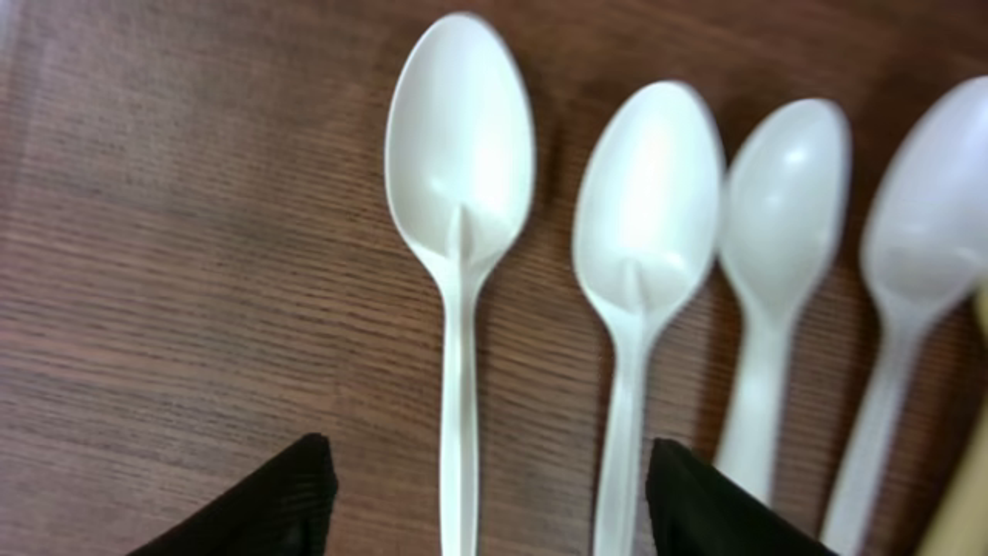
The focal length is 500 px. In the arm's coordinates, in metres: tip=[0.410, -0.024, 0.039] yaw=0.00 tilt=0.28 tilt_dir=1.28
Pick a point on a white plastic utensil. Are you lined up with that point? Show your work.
White plastic utensil: at (791, 167)
Going straight down, the gripper lands at: (475, 373)
Error right in the picture ≈ 0.078 m
Error up in the picture ≈ 0.057 m
Picture right, in the arm's axes = (cos(yaw), sin(yaw)) = (cos(0.00), sin(0.00)) = (1.000, 0.000)
Picture up, in the arm's axes = (-sin(yaw), cos(yaw)) = (0.000, 1.000)
Move = error right * picture right + error up * picture up = 0.078 * (1.000, 0.000) + 0.057 * (0.000, 1.000) = (0.078, 0.057) m
Target = tip + move = (0.410, -0.024) + (0.078, 0.057) = (0.488, 0.033) m
Length of the move = sqrt(0.078^2 + 0.057^2) = 0.097 m
Lined up (within 0.02 m)? 0.097 >= 0.02, so no
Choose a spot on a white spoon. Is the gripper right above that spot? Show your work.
White spoon: at (460, 138)
Going straight down, the gripper lands at: (475, 373)
Error right in the picture ≈ -0.004 m
Error up in the picture ≈ 0.064 m
Picture right, in the arm's axes = (cos(yaw), sin(yaw)) = (cos(0.00), sin(0.00)) = (1.000, 0.000)
Picture up, in the arm's axes = (-sin(yaw), cos(yaw)) = (0.000, 1.000)
Move = error right * picture right + error up * picture up = -0.004 * (1.000, 0.000) + 0.064 * (0.000, 1.000) = (-0.004, 0.064) m
Target = tip + move = (0.410, -0.024) + (-0.004, 0.064) = (0.406, 0.040) m
Length of the move = sqrt((-0.004)^2 + 0.064^2) = 0.064 m
Lined up (within 0.02 m)? 0.064 >= 0.02, so no
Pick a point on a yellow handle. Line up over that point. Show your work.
Yellow handle: at (954, 532)
Going straight down, the gripper lands at: (475, 373)
Error right in the picture ≈ 0.142 m
Error up in the picture ≈ -0.049 m
Picture right, in the arm's axes = (cos(yaw), sin(yaw)) = (cos(0.00), sin(0.00)) = (1.000, 0.000)
Picture up, in the arm's axes = (-sin(yaw), cos(yaw)) = (0.000, 1.000)
Move = error right * picture right + error up * picture up = 0.142 * (1.000, 0.000) + (-0.049) * (0.000, 1.000) = (0.142, -0.049) m
Target = tip + move = (0.410, -0.024) + (0.142, -0.049) = (0.552, -0.073) m
Length of the move = sqrt(0.142^2 + (-0.049)^2) = 0.150 m
Lined up already (within 0.02 m)? 0.150 >= 0.02, so no
